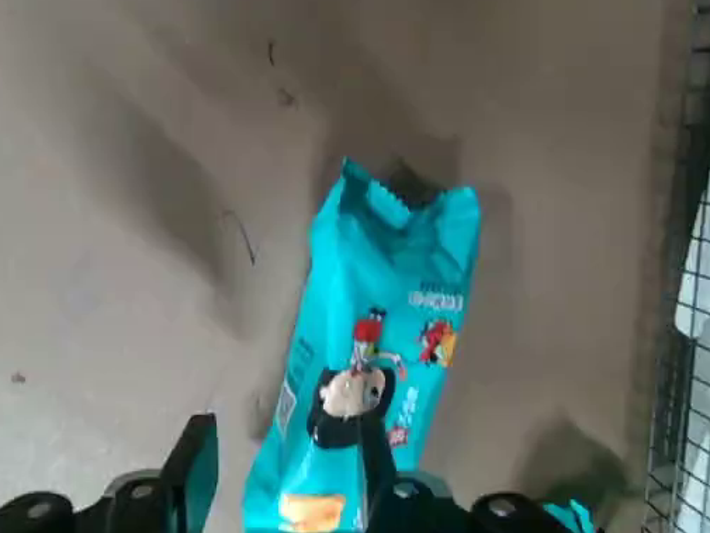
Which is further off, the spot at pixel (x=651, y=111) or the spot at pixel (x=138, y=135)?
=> spot at pixel (x=651, y=111)
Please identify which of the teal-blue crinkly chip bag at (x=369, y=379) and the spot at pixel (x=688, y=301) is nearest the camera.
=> teal-blue crinkly chip bag at (x=369, y=379)
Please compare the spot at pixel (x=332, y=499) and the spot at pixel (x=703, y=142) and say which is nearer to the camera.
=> spot at pixel (x=332, y=499)
